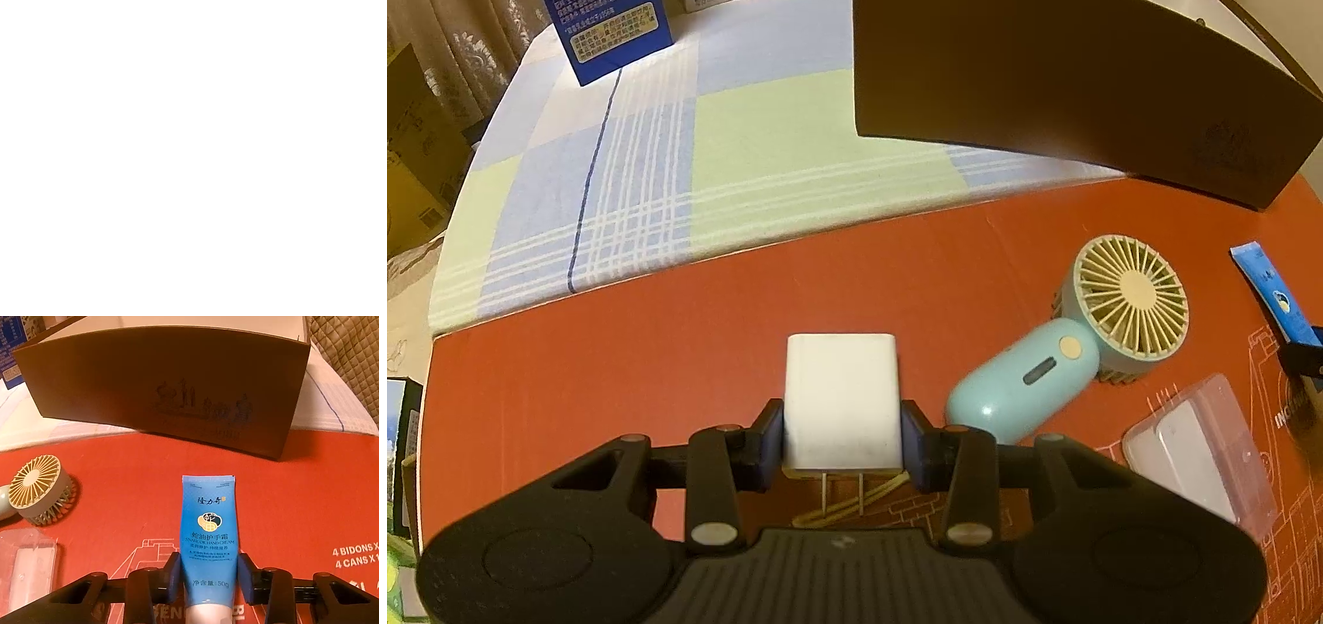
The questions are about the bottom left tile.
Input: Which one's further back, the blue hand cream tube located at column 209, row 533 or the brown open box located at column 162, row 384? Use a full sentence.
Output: Of the blue hand cream tube located at column 209, row 533 and the brown open box located at column 162, row 384, the one farther from the camera is the brown open box.
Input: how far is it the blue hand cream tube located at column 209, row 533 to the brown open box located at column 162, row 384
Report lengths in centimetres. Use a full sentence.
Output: The vector from the blue hand cream tube located at column 209, row 533 to the brown open box located at column 162, row 384 has a length of 13.5 centimeters.
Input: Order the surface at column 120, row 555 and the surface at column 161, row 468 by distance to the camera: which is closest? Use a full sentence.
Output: For the surface at column 120, row 555 versus the surface at column 161, row 468, closer to the camera is the surface at column 120, row 555.
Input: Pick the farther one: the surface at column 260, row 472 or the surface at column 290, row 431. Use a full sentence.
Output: Of the surface at column 260, row 472 and the surface at column 290, row 431, the one farther from the camera is the surface at column 290, row 431.
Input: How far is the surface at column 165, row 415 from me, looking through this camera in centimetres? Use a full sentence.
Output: The depth at the surface at column 165, row 415 is 23.5 centimeters.
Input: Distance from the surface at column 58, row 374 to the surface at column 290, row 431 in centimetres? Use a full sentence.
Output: The surface at column 58, row 374 lies at a distance from the surface at column 290, row 431 of about 27.4 centimeters.
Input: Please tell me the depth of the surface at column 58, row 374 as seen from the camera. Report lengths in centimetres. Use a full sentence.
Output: The surface at column 58, row 374 sits 23.5 centimeters from the camera.
